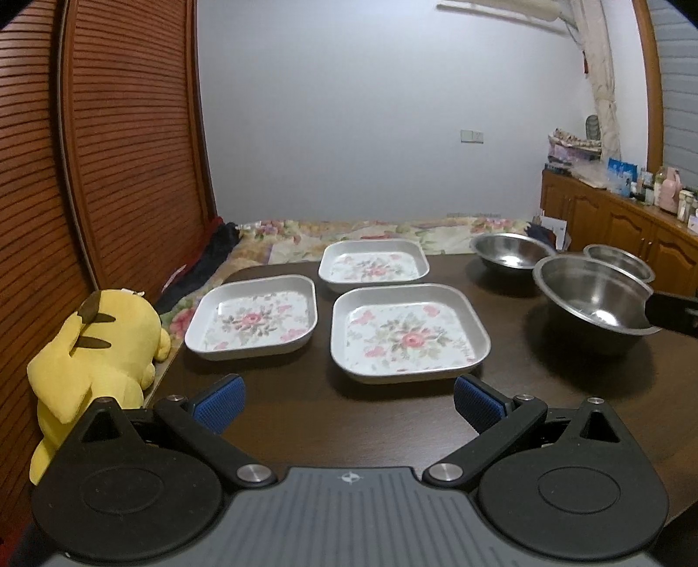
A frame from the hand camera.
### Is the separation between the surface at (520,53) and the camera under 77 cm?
No.

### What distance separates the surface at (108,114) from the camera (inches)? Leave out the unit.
22.0

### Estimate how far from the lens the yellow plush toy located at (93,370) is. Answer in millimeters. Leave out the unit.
443

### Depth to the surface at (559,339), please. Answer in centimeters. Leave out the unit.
29.0

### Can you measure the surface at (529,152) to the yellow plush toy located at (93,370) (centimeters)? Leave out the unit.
249.0

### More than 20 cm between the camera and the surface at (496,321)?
Yes.

